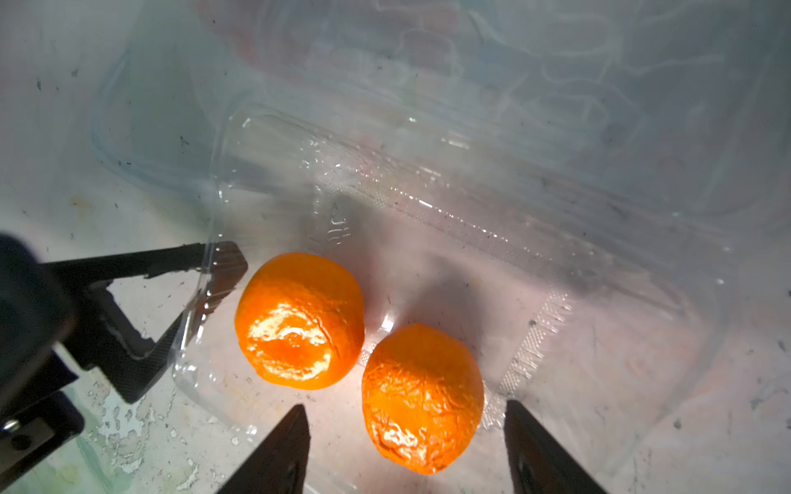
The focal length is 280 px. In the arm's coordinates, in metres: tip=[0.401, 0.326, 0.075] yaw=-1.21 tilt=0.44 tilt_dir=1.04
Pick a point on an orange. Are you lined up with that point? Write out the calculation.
Orange: pixel (300, 326)
Where the gripper would land: (411, 387)
Gap right in the image: about -0.049 m
Gap up in the image: about 0.017 m
Image right, in the arm's axes = (cos(yaw), sin(yaw)) = (cos(-1.21), sin(-1.21)) = (0.353, -0.936)
Image up, in the arm's axes = (-sin(yaw), cos(yaw)) = (0.936, 0.353)
Move = gap right * image right + gap up * image up = -0.049 * (0.353, -0.936) + 0.017 * (0.936, 0.353) = (-0.001, 0.052) m
Target = tip + move = (0.401, 0.326) + (-0.001, 0.052) = (0.400, 0.378) m
Length of the move = sqrt((-0.001)^2 + 0.052^2) = 0.052 m
Lined up (within 0.02 m)? 0.052 >= 0.02, so no
